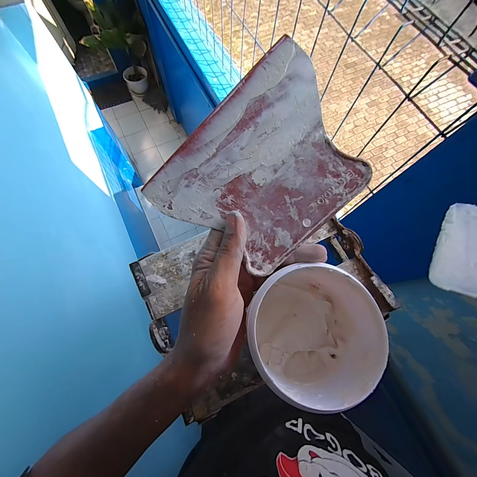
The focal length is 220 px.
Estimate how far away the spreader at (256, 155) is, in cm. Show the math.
Edge pixels: (155, 208), (308, 56)
True span: about 18.2 cm
Span in pixels = sqrt((308 - 155)^2 + (208 - 56)^2) = 216 px
Distance = focal length * true span / span in pixels = 220 * 18.2 / 216 = 18.5 cm
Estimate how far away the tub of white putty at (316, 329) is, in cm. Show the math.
Edge pixels: (316, 263), (316, 413)
True span: about 15.2 cm
Span in pixels = 413 - 263 = 150 px
Distance = focal length * true span / span in pixels = 220 * 15.2 / 150 = 22.3 cm
